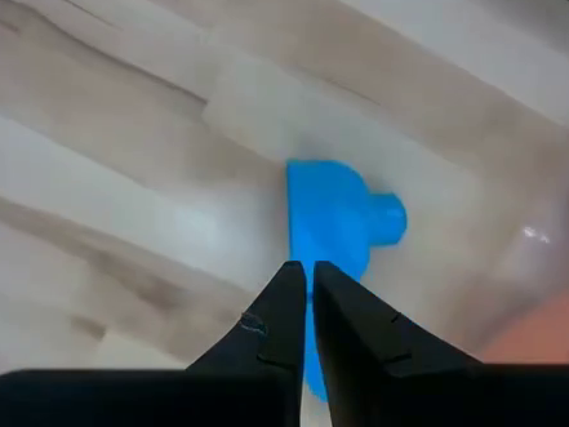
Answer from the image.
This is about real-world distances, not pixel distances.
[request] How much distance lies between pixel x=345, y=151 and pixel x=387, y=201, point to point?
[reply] Around 3.6 centimeters.
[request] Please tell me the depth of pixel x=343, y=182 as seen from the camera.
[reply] Around 19.7 centimeters.
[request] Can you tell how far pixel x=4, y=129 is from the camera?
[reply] Around 22.0 centimeters.
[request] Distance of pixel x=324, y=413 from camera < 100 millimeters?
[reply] No.
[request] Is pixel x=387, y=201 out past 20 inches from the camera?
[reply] No.
